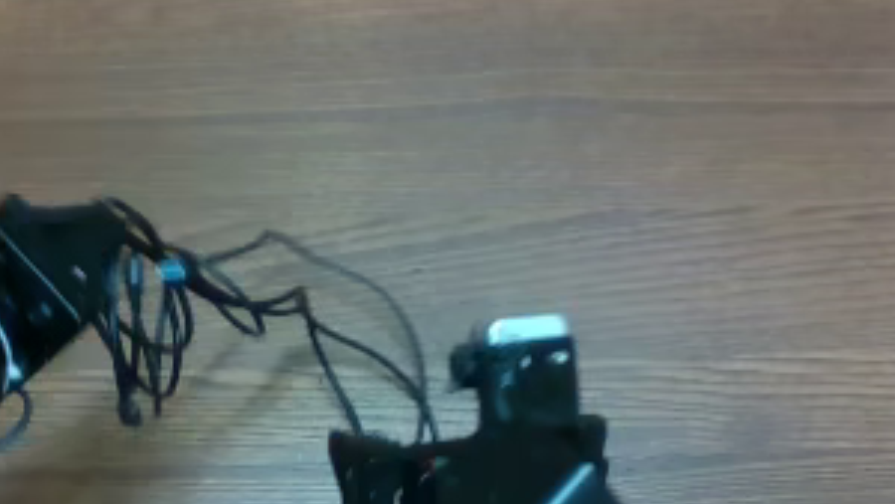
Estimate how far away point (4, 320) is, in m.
0.606
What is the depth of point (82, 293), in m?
0.608
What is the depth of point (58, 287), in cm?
60.1
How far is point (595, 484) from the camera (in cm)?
51.8
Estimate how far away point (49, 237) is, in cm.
67.7
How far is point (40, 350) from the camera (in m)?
0.628
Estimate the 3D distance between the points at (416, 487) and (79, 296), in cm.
17.9
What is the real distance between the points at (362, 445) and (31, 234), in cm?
18.7
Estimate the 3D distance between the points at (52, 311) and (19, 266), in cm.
2.4
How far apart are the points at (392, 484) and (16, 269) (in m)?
0.205
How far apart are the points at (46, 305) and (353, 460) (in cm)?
16.3
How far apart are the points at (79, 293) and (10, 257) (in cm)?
3.4
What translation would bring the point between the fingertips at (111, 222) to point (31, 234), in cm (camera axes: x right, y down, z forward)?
-2.3, 1.8, -9.8
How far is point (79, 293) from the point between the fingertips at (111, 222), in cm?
10.5
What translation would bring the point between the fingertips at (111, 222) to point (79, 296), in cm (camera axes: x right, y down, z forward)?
-0.2, 4.6, -9.6
